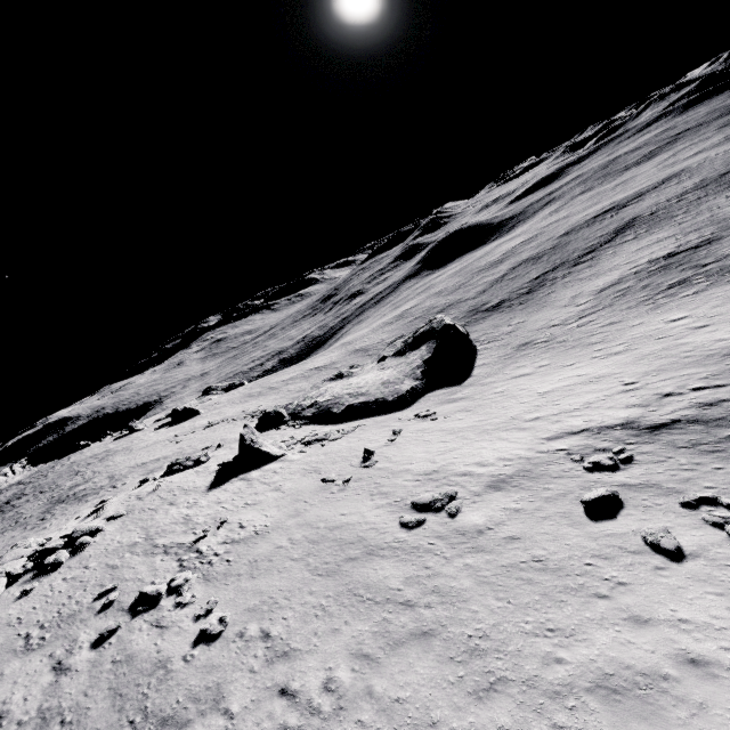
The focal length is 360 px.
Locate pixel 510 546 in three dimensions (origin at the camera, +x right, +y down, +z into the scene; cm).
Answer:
(488, 611, 1225)

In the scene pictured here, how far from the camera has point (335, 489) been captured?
1962 cm

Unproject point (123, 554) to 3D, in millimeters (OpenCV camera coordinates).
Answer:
(-11856, 9333, 17938)

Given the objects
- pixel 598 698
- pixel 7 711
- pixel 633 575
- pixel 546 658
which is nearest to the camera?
pixel 598 698

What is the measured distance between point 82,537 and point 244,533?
33.0ft

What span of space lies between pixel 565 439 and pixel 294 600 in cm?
1437

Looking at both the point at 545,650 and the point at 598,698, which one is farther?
the point at 545,650

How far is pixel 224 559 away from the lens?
16000 mm

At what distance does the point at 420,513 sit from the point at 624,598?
294 inches

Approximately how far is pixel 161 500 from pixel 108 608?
9222mm

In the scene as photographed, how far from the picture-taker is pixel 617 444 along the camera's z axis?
54.0 feet

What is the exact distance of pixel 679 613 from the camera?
8.67m

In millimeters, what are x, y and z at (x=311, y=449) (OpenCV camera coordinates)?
(-4014, 6431, 27625)

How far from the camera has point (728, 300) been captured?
2673 centimetres

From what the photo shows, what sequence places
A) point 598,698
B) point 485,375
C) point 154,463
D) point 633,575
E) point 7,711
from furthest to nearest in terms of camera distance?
point 154,463 > point 485,375 > point 7,711 > point 633,575 > point 598,698

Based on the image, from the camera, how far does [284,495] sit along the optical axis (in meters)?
20.4

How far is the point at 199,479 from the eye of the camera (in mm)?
25391

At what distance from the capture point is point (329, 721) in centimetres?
859

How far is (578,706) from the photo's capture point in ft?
24.5

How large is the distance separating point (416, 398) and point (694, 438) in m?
22.6

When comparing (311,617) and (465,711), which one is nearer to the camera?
(465,711)

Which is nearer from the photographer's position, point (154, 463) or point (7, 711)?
point (7, 711)

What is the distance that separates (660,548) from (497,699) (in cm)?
646
